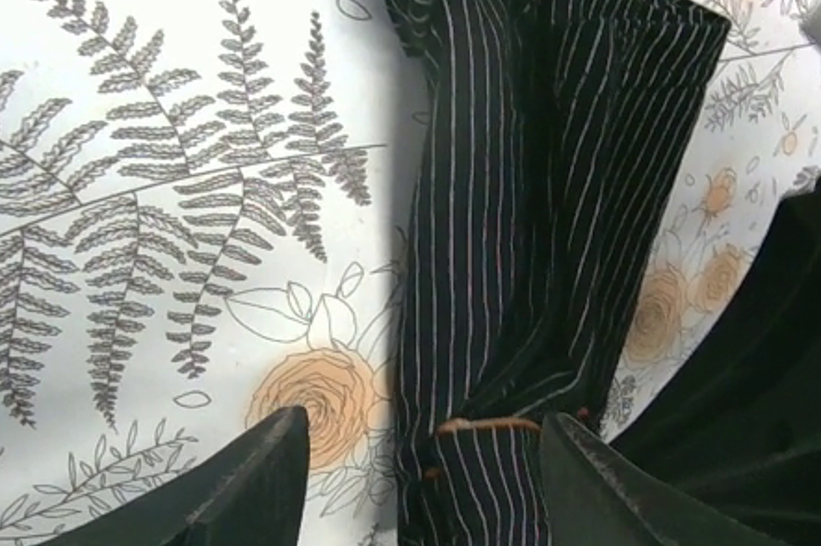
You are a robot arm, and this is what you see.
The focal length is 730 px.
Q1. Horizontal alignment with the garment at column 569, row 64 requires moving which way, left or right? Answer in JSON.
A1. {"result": "right"}

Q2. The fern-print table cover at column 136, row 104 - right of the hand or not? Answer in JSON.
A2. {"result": false}

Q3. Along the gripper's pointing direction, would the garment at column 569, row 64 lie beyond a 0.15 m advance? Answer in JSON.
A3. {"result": false}

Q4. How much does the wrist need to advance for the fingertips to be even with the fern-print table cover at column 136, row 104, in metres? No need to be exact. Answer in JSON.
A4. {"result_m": 0.06}

